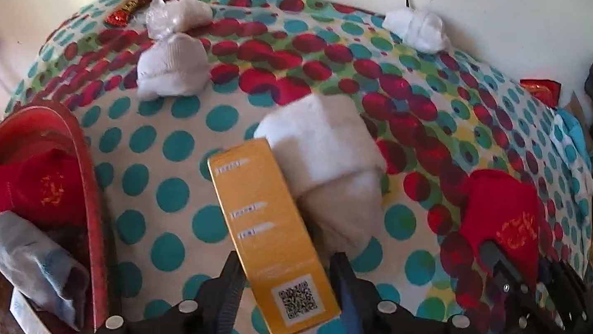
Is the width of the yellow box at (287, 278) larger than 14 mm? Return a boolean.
true
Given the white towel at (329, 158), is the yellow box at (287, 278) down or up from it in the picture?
down
